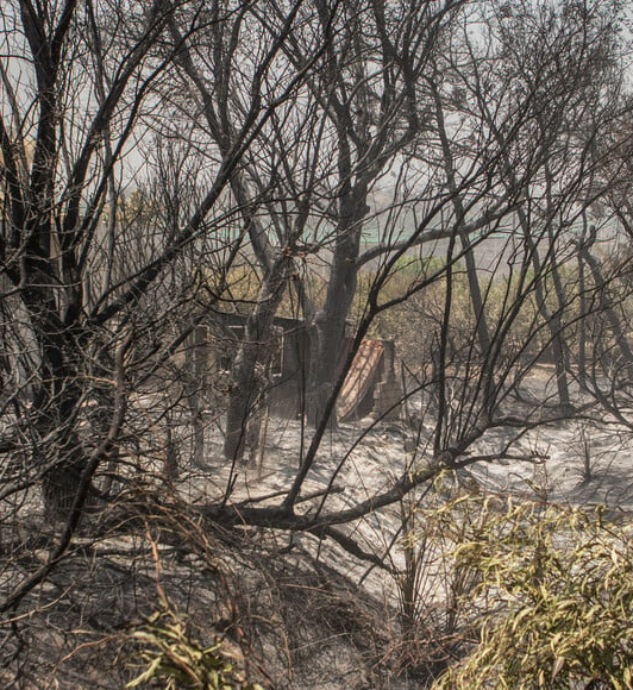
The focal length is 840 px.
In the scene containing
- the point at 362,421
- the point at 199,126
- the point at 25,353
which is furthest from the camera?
the point at 362,421

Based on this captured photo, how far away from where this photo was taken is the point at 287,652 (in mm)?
2077

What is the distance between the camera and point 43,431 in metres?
3.72

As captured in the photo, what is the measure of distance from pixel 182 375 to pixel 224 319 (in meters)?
5.65

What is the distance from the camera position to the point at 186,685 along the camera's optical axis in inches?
70.1

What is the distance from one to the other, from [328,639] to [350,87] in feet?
17.6

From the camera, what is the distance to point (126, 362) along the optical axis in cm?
332

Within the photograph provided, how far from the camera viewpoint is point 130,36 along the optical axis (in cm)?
512

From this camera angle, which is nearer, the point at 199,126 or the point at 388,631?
the point at 388,631

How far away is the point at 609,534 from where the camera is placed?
2.82 metres

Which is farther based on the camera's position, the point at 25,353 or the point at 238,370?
the point at 238,370

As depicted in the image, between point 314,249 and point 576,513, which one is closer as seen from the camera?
point 576,513

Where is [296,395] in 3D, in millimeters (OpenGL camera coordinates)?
(-287, -737, -12302)

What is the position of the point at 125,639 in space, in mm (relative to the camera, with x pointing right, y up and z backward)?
(-436, -671, -1925)

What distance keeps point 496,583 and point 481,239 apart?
209 cm

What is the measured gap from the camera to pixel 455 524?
331 cm

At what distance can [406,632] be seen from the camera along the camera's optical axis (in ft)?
13.0

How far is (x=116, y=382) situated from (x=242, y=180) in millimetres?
7019

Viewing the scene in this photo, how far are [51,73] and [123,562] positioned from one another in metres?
2.51

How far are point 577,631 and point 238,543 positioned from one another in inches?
74.0

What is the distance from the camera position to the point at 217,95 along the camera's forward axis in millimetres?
6279

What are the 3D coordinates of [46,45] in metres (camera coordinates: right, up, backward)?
(-1.37, 1.53, -4.27)

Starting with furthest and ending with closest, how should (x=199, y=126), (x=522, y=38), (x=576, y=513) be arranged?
(x=522, y=38), (x=199, y=126), (x=576, y=513)
